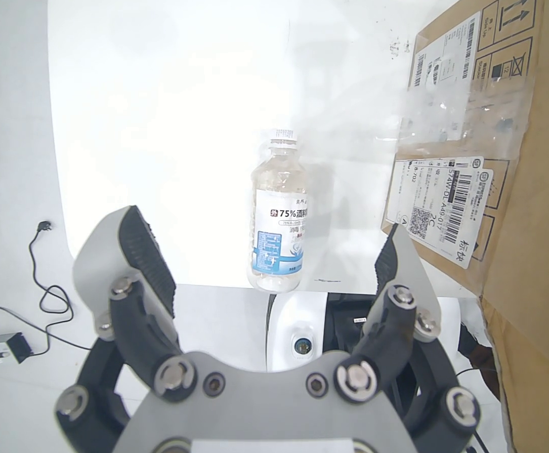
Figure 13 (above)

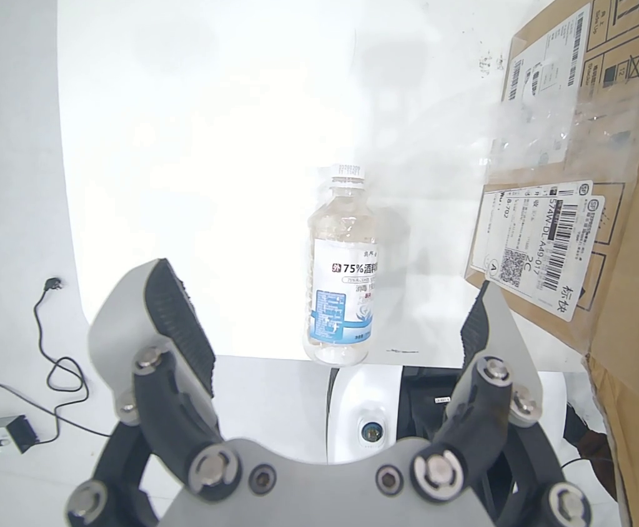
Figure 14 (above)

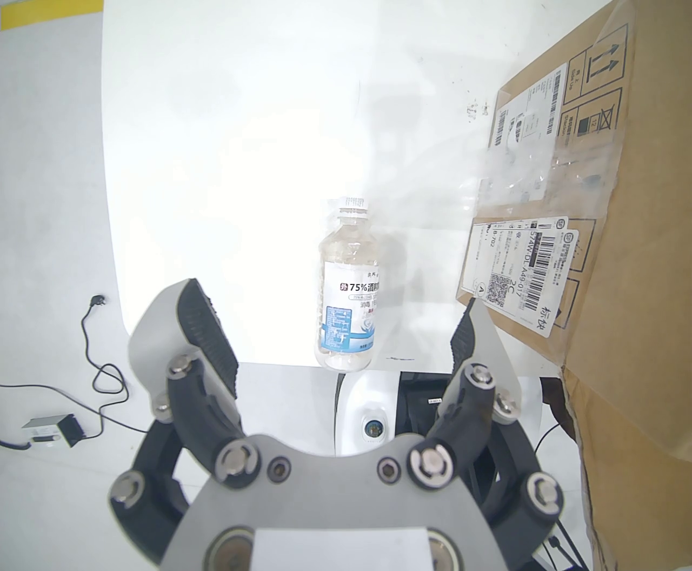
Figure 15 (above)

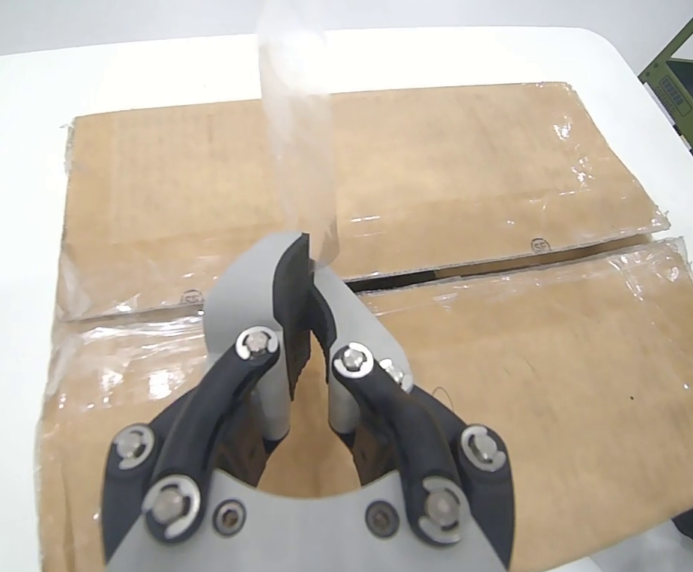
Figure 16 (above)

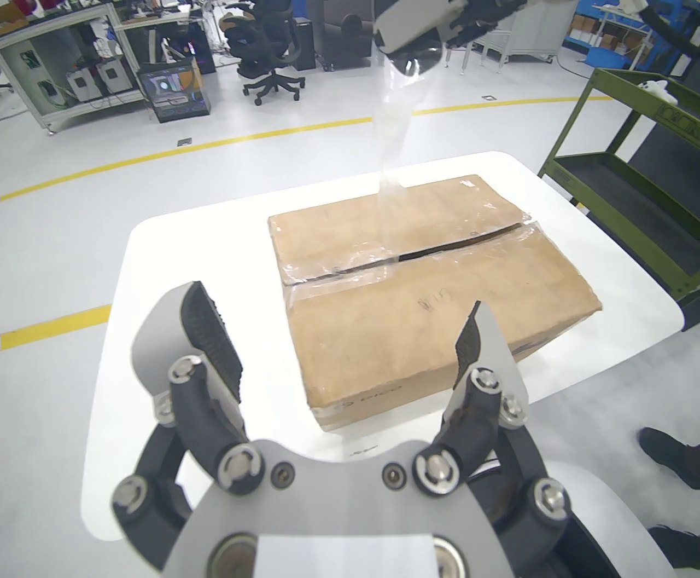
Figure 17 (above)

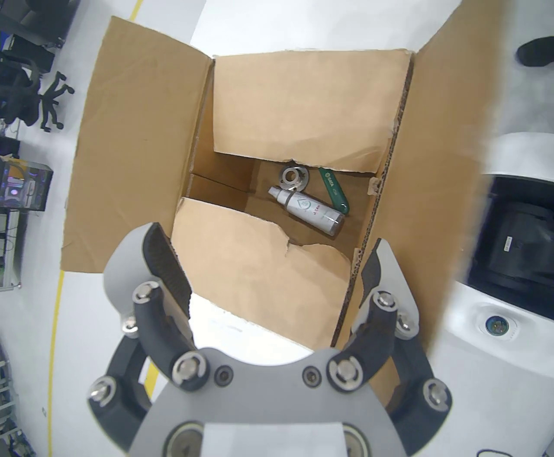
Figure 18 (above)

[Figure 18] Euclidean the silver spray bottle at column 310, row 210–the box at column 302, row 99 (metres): 0.15
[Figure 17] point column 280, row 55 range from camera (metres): 2.33
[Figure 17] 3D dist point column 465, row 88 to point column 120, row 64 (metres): 3.47
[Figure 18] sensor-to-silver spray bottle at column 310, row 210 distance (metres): 0.31
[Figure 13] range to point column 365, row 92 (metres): 0.27
